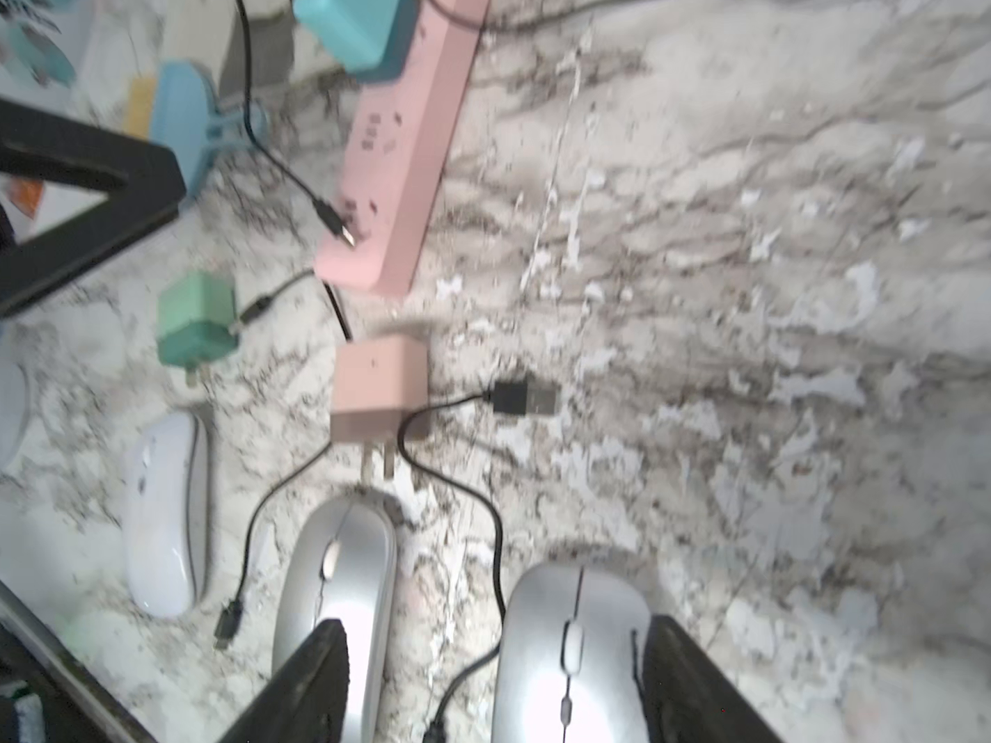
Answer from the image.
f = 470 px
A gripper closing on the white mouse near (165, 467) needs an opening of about 5.1 cm.
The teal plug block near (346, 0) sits 19.4 cm from the camera.
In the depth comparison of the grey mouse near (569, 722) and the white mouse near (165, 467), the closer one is the grey mouse.
